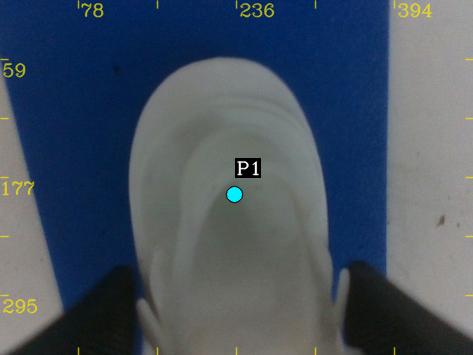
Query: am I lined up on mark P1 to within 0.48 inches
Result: no
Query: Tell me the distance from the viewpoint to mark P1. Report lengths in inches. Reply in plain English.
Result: Looks like 4.7 inches.
